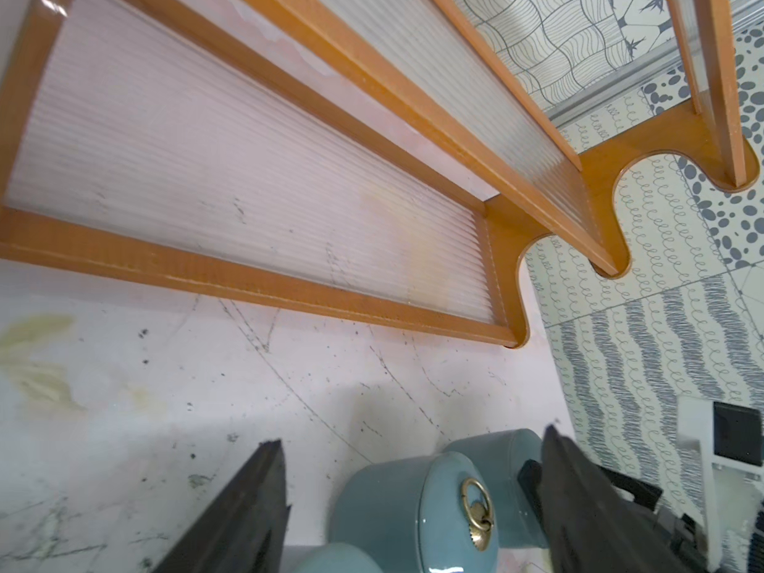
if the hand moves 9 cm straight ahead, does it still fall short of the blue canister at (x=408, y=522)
no
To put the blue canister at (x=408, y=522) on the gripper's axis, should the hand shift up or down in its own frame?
down
